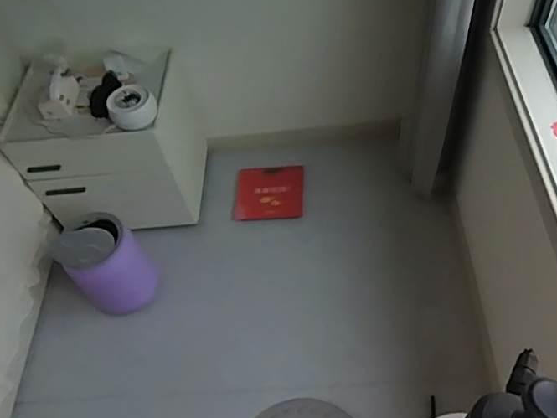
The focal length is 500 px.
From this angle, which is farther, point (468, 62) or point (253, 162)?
point (253, 162)

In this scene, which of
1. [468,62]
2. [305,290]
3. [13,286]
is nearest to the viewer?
[468,62]

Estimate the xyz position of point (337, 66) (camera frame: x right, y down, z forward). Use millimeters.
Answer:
(231, -541, 2028)

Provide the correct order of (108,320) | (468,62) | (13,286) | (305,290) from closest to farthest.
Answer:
(468,62), (13,286), (108,320), (305,290)

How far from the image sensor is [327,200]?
6.618 ft

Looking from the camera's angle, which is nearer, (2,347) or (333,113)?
(2,347)

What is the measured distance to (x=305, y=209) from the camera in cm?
202.3

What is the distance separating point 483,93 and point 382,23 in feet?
2.162

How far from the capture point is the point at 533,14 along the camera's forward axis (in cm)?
126.4

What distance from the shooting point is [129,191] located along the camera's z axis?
5.813 ft

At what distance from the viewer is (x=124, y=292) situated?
1848 mm

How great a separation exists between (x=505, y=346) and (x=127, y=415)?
53.01 inches

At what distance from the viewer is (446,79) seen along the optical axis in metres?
1.498

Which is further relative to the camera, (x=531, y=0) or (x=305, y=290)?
(x=305, y=290)

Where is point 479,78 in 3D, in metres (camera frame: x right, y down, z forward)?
(0.564, -0.359, 1.441)

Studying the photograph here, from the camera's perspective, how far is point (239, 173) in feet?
6.698

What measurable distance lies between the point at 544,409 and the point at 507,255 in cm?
123.3

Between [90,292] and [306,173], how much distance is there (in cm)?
92.8

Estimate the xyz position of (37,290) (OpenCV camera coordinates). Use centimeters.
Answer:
(-79.6, 27.4, 167.9)

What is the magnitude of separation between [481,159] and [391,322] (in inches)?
30.26

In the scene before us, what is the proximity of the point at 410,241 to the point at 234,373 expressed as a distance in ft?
2.930

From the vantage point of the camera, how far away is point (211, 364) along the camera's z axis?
6.465ft

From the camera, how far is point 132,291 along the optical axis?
1861 mm
